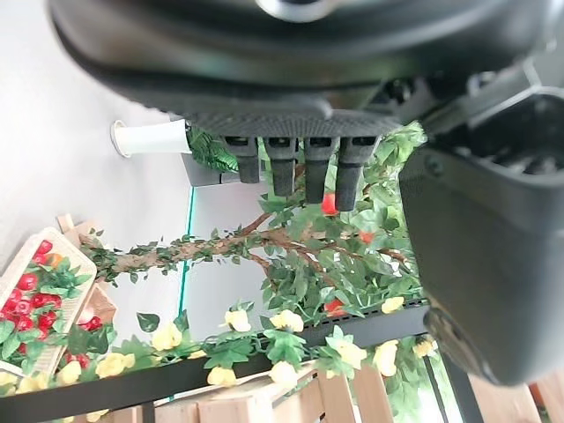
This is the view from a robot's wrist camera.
Range to the spot at pixel column 530, row 380?
A. 0.16m
B. 0.08m
C. 0.05m
D. 0.11m

B

what depth is the spot at pixel column 475, row 71 at
A. 0.05m
B. 0.10m

A

What's the spatial distance between the spot at pixel column 61, row 159 and the spot at pixel column 464, row 363?
A. 1.54m
B. 0.84m

A

Depth-wise, which is further back, the spot at pixel column 464, row 363 or the spot at pixel column 16, row 335?
A. the spot at pixel column 464, row 363
B. the spot at pixel column 16, row 335

B

Is the spot at pixel column 33, row 293 or is the spot at pixel column 97, row 152 the farther one from the camera?
A. the spot at pixel column 33, row 293
B. the spot at pixel column 97, row 152

B

